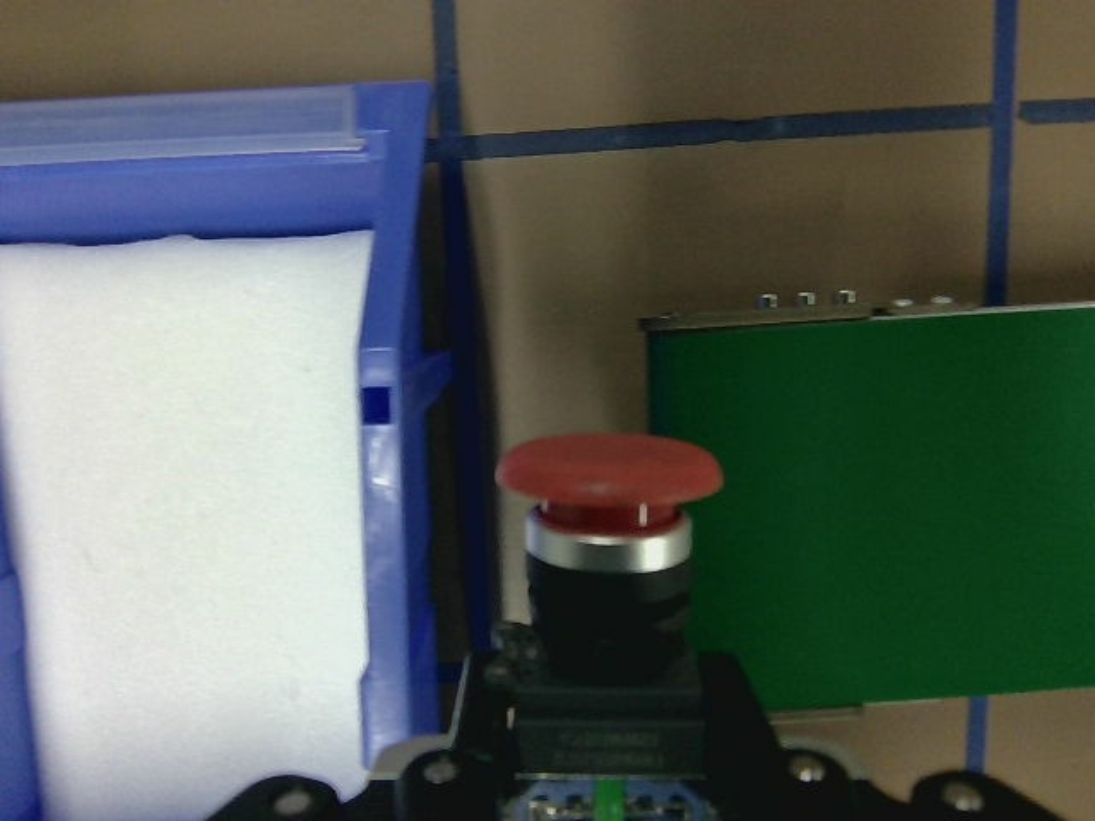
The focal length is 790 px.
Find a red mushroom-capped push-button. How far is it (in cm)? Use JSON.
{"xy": [599, 483], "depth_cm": 15.8}
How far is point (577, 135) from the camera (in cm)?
33.6
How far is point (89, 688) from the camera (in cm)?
35.1
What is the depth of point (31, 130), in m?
0.292
